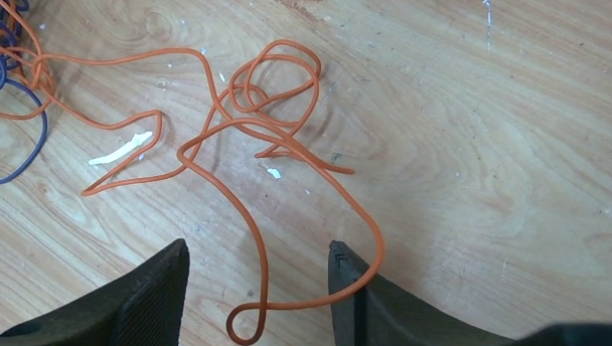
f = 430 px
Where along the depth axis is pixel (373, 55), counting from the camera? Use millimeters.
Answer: Close to 173 millimetres.
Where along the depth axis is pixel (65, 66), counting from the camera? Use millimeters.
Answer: Close to 196 millimetres.
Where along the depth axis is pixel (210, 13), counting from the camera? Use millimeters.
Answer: Close to 185 millimetres.
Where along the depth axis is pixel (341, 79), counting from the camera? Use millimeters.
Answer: Close to 175 millimetres.
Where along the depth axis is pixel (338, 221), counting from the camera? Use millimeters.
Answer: Close to 172 millimetres.
